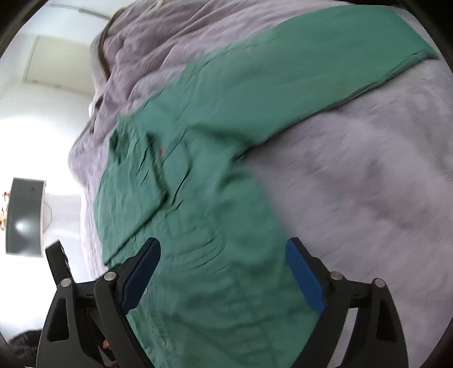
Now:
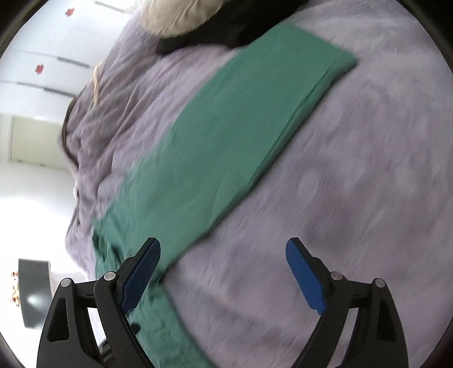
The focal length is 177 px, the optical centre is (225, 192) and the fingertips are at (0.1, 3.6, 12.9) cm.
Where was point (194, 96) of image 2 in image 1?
[307, 13]
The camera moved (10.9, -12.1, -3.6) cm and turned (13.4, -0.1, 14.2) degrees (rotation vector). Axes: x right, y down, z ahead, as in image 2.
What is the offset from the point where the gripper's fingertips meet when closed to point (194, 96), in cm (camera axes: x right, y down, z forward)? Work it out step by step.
Same point in image 1: (307, 13)
Lens distortion: too large to triangulate
Depth by eye ≈ 25.6 cm
Right of the camera ≈ -5.0 cm
Down from the camera ≈ -15.7 cm
Offset = (right, down, depth) − fingertips = (-5.0, -15.7, 25.6) − (0.1, 3.6, 12.9) = (-5.1, -19.3, 12.7) cm
Between the fingers? no
